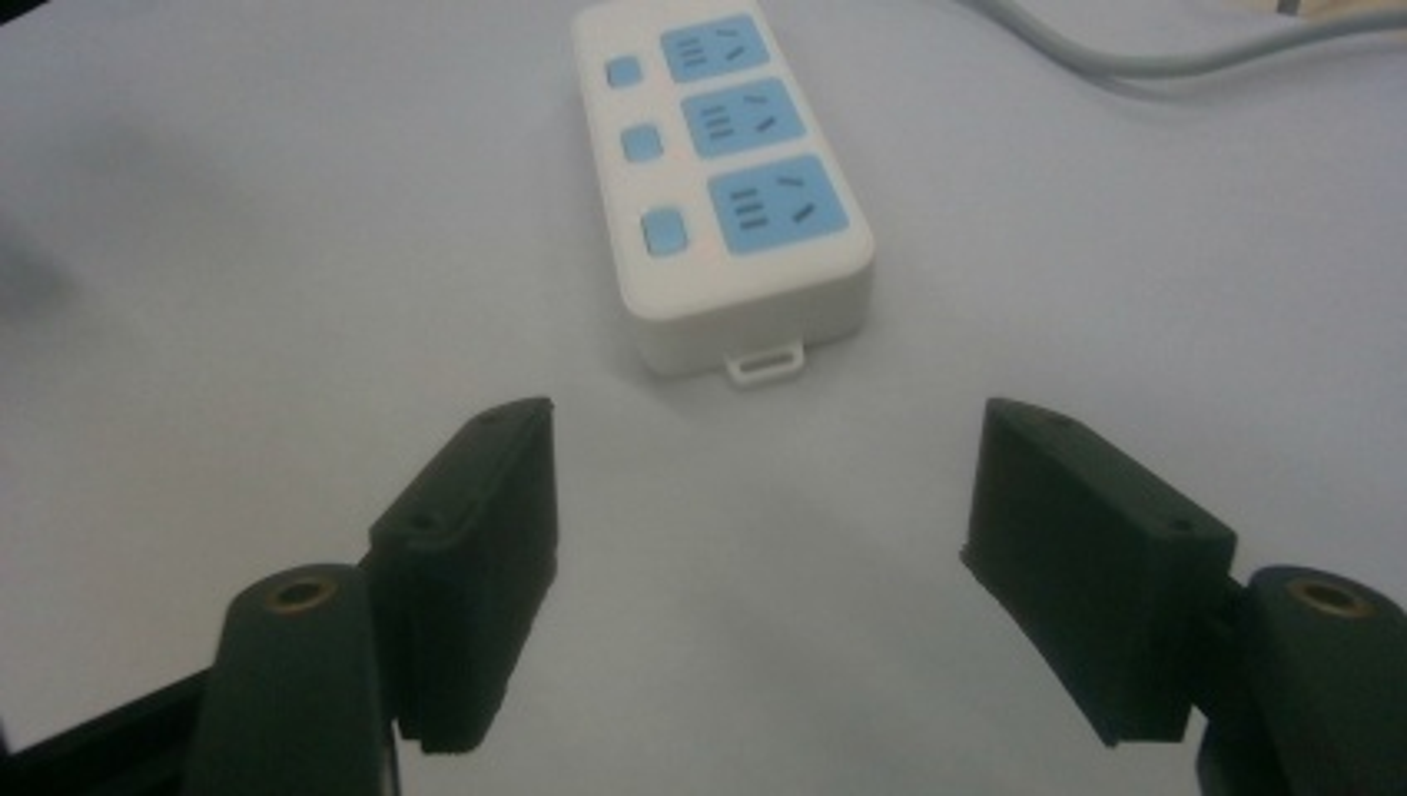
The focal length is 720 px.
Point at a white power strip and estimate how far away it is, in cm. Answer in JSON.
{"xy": [741, 230], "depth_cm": 20.3}
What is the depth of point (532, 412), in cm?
9.5
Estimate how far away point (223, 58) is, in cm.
35.4
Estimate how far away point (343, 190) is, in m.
0.284
